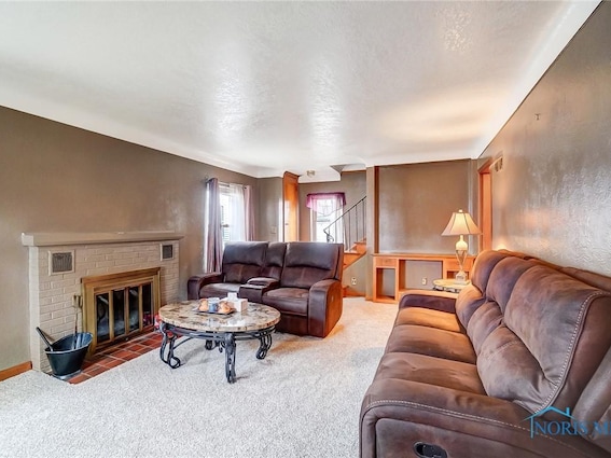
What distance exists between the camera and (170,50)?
2.00 meters

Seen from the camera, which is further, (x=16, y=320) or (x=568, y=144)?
(x=16, y=320)

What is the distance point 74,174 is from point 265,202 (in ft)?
11.8

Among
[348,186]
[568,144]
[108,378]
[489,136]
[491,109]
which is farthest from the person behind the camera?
[348,186]

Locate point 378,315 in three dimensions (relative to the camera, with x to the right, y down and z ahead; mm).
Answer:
(1028, 1215, 4502)

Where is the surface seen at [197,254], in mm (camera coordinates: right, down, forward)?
(-1618, 386, 4723)

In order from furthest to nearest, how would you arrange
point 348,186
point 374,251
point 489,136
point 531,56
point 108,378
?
point 348,186 → point 374,251 → point 489,136 → point 108,378 → point 531,56

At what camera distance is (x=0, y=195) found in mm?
2522

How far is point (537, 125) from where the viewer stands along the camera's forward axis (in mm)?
2275

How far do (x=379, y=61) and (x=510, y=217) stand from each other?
1.91 meters

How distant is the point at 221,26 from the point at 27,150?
220cm

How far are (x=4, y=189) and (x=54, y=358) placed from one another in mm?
1442

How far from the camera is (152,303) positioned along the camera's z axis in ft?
12.7

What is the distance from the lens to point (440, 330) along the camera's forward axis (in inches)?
92.1

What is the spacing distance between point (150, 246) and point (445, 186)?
14.8 feet

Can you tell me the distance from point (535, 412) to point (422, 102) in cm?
259

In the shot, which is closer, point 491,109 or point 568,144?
point 568,144

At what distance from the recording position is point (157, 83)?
247 centimetres

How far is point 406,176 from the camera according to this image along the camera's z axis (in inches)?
217

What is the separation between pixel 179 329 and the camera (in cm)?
270

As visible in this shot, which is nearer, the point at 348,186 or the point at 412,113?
the point at 412,113

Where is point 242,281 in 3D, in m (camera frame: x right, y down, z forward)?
(-0.87, 0.73, 4.40)

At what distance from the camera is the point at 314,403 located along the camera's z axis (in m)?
2.23
